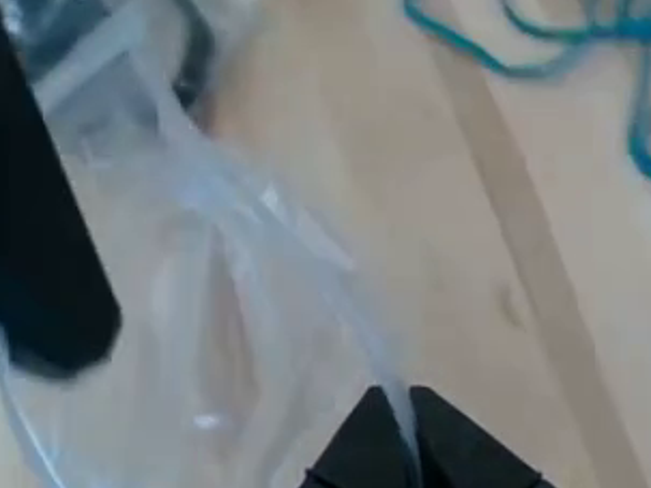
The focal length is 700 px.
pixel (295,372) depth: 23.5 cm
estimated 3D distance, pixel (295,372) to pixel (533,175): 10.5 cm
pixel (450,203) depth value: 24.1 cm
more remote of pixel (239,46) and pixel (413,267): pixel (239,46)
